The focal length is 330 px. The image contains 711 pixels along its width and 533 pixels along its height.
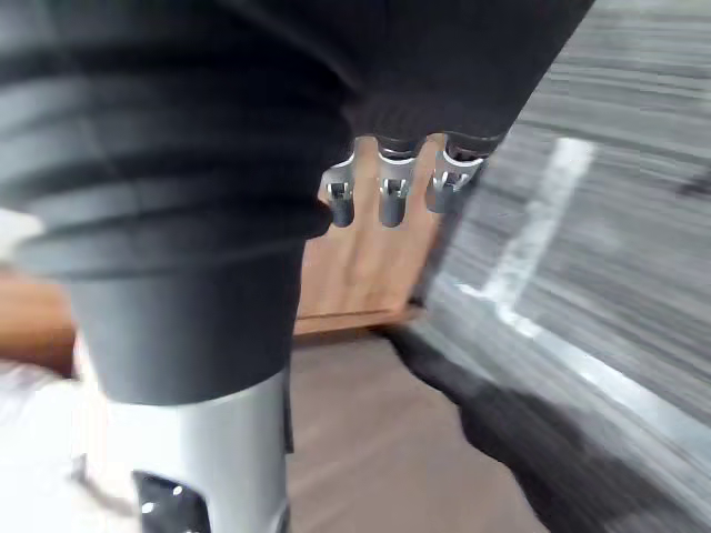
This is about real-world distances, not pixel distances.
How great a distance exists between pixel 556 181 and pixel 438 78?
0.529 metres

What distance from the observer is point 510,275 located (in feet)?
1.834

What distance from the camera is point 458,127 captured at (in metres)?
0.085

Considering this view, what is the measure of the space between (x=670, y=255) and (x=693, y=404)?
0.667 ft

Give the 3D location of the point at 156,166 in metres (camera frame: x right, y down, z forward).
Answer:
(-0.026, -0.015, 0.045)

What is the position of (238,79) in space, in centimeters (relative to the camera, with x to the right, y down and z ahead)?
(-1.5, -2.7, 4.5)

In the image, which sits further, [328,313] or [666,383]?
[328,313]

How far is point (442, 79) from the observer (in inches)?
2.69

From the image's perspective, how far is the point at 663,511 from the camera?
47.4cm

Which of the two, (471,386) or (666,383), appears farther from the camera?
(471,386)

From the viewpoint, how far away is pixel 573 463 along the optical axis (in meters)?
0.541

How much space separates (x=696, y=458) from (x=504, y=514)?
28.1 centimetres

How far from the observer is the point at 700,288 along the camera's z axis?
417 mm

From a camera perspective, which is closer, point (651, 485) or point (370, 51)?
point (370, 51)

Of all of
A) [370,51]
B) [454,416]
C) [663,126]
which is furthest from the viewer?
[454,416]

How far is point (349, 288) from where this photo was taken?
70.9cm

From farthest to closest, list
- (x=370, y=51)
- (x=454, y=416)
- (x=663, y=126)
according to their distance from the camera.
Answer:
(x=454, y=416) > (x=663, y=126) > (x=370, y=51)

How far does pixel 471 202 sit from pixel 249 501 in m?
0.587

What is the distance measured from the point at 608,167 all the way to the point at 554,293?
0.625 ft

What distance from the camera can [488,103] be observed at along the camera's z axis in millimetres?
77

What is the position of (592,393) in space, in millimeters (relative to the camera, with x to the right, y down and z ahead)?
(376, 175, 511)

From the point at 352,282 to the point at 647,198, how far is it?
48.2 cm

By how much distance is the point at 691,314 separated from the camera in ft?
1.398
